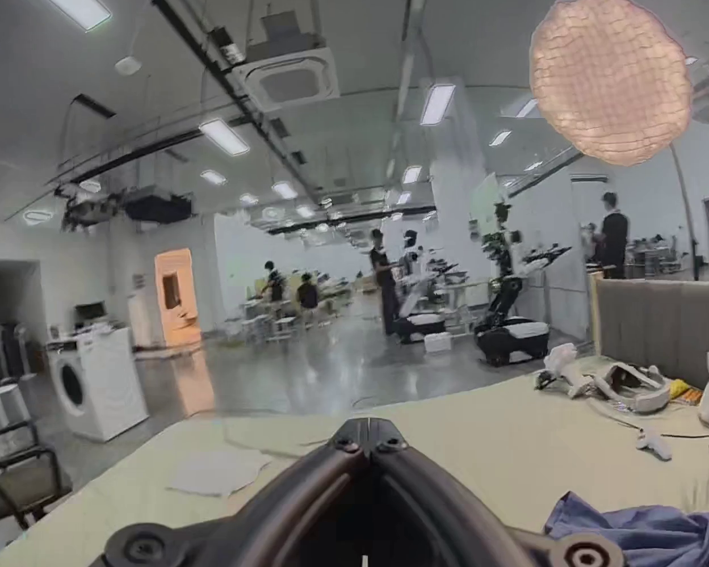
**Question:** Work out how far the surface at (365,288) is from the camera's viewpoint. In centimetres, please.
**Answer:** I'd estimate 764.0 cm.

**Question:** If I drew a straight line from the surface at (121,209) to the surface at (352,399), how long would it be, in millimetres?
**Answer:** ~7373 mm

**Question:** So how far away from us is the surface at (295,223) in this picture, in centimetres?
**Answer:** Estimated at 808.1 cm.

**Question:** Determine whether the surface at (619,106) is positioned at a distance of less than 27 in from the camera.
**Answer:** No.

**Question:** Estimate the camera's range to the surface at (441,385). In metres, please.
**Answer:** About 2.581 m from the camera.

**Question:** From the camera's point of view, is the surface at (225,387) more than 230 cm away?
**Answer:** Yes.

